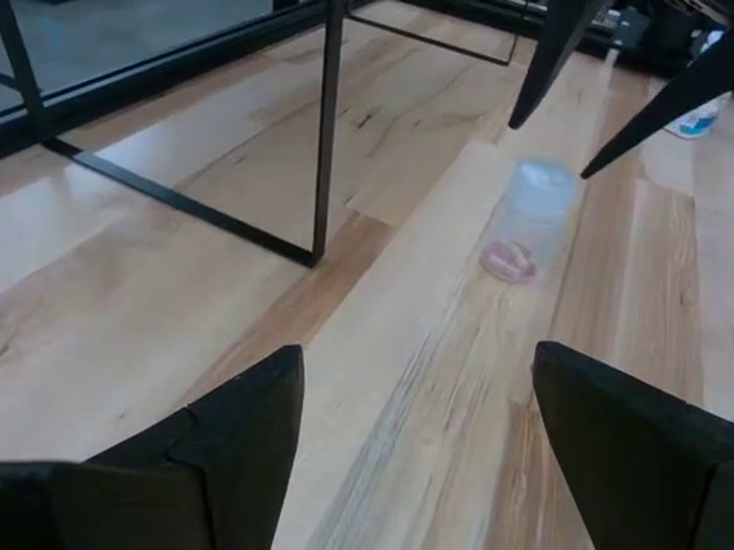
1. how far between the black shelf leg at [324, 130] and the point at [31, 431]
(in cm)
16.5 cm
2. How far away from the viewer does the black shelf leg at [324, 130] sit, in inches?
8.6 in
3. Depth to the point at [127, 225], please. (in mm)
271 mm
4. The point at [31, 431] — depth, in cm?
18.0 cm
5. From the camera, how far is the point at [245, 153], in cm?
34.1 cm
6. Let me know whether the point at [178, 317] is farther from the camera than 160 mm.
yes
